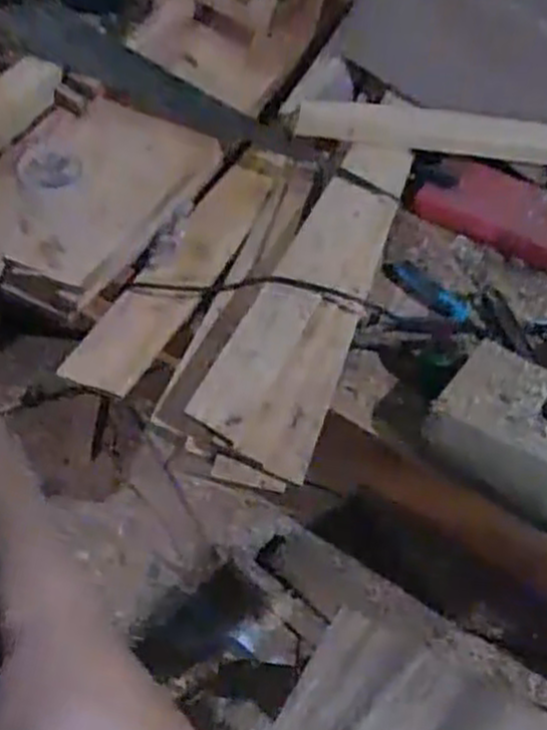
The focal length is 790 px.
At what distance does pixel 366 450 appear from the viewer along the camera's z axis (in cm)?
112.1

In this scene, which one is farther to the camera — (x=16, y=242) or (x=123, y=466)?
(x=123, y=466)

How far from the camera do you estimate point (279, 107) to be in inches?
51.20

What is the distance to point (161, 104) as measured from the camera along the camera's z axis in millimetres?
1322

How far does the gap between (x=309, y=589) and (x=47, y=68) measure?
95.2 cm

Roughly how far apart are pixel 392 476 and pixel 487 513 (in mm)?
148

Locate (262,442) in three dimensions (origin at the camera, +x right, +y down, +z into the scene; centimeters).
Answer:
(-1.4, 10.0, 100.2)

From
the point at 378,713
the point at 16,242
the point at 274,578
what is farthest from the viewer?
the point at 274,578

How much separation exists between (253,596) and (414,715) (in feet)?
3.117

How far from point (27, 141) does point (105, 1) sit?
274 millimetres

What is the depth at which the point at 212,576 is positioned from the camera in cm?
142.8

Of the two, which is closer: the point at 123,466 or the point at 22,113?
the point at 22,113

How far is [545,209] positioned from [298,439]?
1.972 ft

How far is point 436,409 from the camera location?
3.401 ft

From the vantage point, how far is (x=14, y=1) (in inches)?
55.39

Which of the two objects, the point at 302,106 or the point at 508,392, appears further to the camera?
the point at 302,106

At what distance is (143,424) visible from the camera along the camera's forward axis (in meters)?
1.540

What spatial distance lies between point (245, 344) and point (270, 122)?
1.428ft

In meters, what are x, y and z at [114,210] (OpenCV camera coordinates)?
(-0.244, -0.232, 1.253)

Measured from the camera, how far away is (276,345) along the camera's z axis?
1.064 meters

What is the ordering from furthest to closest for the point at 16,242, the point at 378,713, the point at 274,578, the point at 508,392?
the point at 274,578, the point at 16,242, the point at 508,392, the point at 378,713

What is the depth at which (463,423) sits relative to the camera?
1016mm

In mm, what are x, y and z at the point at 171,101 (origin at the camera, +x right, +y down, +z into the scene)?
(-162, -407, 1312)
